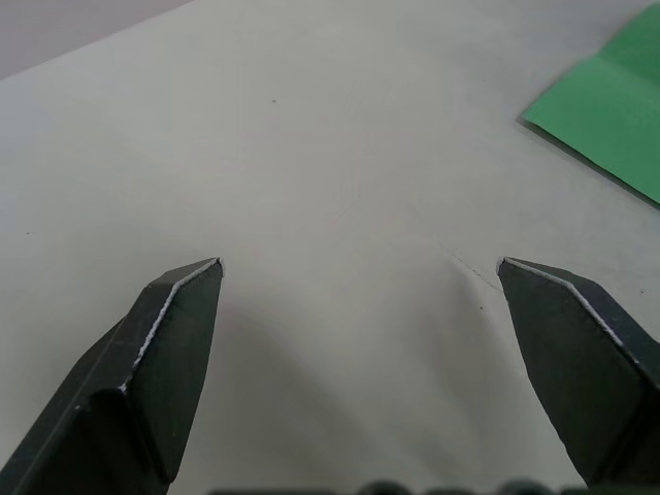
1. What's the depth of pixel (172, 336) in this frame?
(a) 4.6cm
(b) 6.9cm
b
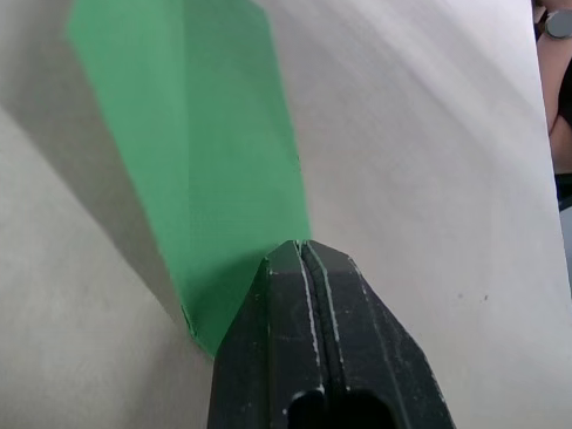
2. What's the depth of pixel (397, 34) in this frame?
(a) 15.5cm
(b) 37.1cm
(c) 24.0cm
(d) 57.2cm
c
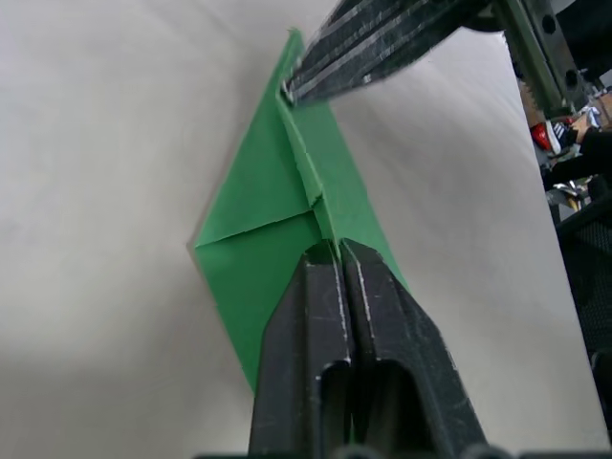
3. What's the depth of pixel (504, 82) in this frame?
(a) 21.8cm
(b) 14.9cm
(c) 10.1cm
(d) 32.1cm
d
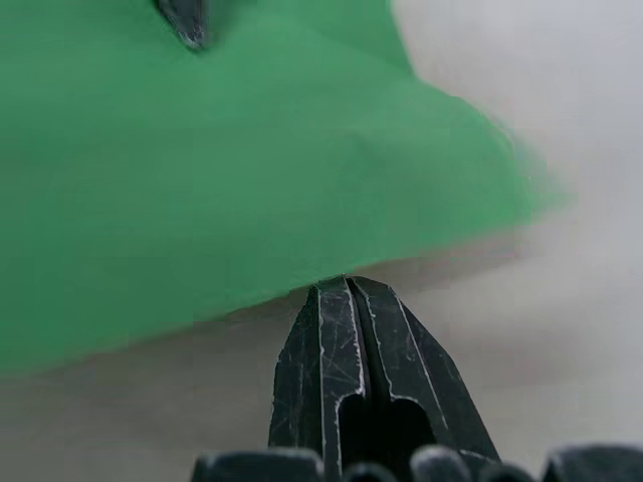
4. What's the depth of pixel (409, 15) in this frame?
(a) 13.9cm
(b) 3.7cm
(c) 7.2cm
a
